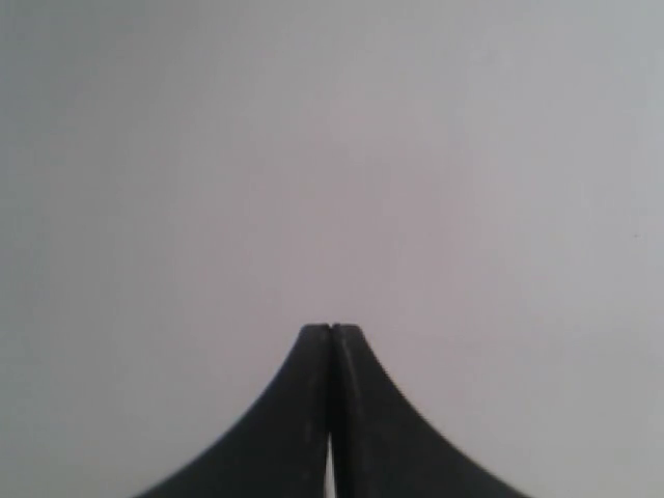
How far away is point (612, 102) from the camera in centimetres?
65.0

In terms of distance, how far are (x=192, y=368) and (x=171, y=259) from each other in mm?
143

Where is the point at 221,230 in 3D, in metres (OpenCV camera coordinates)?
(-0.138, 0.006, 0.651)

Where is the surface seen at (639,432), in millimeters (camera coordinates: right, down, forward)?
(409, 272, 681)

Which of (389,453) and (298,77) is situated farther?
(298,77)

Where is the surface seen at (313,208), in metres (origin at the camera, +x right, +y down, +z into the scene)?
(-0.020, -0.023, 0.653)

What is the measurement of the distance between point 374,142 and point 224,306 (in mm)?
284

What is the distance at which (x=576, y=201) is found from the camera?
2.162ft

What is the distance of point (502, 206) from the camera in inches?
25.89

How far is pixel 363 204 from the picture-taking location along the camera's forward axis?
0.655m

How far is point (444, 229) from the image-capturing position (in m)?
0.659

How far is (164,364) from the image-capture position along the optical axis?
659mm

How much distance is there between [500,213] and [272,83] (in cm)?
33.3

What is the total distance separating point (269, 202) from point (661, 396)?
0.575 meters

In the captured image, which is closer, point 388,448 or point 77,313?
point 388,448

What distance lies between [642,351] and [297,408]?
0.735 metres

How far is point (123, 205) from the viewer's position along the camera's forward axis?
644 mm

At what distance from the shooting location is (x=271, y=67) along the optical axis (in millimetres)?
634

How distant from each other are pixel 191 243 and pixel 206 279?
50mm

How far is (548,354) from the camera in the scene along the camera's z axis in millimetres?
672
